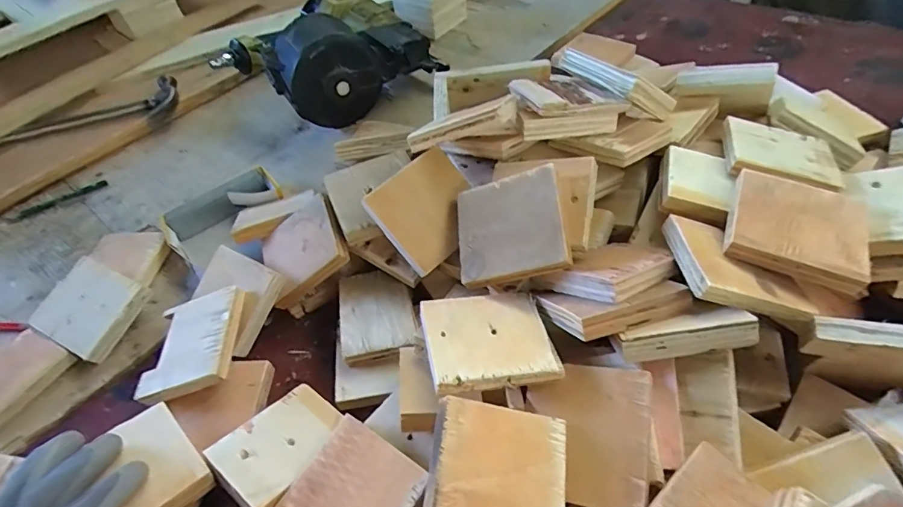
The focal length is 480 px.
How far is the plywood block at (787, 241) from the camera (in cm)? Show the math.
Opposite edges: (727, 217), (870, 263)
Physical span ≈ 11.6 cm
Span in the image = sqrt((870 - 727)^2 + (263 - 217)^2) = 150 px
Depth = focal length * physical span / span in the image = 480 * 11.6 / 150 = 37.1 cm
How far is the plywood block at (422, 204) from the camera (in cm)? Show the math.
Opposite edges: (394, 174), (454, 251)
Physical span ≈ 9.0 cm
Span in the image = sqrt((454 - 394)^2 + (251 - 174)^2) = 98 px
Depth = focal length * physical span / span in the image = 480 * 9.0 / 98 = 44.1 cm
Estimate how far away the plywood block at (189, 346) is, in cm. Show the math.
Opposite edges: (242, 290), (136, 400)
Physical span ≈ 13.7 cm
Span in the image = sqrt((242 - 136)^2 + (400 - 290)^2) = 153 px
Depth = focal length * physical span / span in the image = 480 * 13.7 / 153 = 43.0 cm
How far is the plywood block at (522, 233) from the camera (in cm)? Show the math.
Opposite edges: (458, 236), (562, 216)
Physical span ≈ 8.8 cm
Span in the image = sqrt((562 - 458)^2 + (236 - 216)^2) = 106 px
Depth = focal length * physical span / span in the image = 480 * 8.8 / 106 = 39.8 cm
